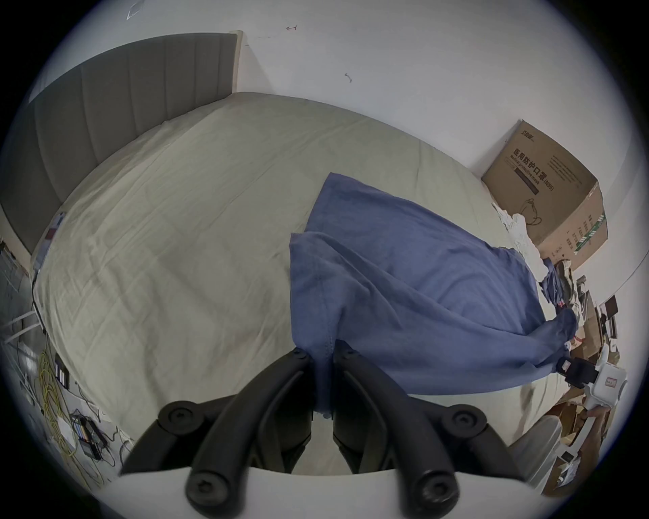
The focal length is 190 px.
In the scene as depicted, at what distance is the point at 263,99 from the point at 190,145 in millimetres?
547

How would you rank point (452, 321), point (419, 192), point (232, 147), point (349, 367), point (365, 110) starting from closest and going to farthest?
point (349, 367)
point (452, 321)
point (232, 147)
point (419, 192)
point (365, 110)

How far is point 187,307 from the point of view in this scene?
15.7 centimetres

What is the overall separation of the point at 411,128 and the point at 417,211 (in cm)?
79.5

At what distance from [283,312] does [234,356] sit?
6.5 cm

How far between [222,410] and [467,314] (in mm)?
305

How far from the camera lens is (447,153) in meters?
0.81

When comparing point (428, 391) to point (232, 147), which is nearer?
point (428, 391)

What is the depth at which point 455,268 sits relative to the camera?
0.26 m

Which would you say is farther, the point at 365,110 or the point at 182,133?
the point at 365,110

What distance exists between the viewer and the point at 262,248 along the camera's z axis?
0.22m

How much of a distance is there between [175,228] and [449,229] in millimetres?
445

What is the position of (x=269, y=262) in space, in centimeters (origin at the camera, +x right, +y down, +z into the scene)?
(-6.1, 0.2, 20.9)

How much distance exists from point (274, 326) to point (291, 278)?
0.175 ft

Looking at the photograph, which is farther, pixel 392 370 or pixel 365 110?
pixel 365 110

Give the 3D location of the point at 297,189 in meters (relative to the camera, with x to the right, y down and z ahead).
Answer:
(-0.042, -0.112, 0.290)

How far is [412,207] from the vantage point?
31.3 centimetres

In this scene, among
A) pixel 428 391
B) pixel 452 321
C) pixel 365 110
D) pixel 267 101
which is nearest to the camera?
pixel 428 391

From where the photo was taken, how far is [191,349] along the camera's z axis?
0.14 metres

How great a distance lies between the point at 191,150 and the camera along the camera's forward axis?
299 millimetres

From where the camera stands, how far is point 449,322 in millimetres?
212

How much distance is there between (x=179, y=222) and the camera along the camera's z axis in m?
0.20

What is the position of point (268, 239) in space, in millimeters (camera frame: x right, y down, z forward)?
(-68, -25, 226)
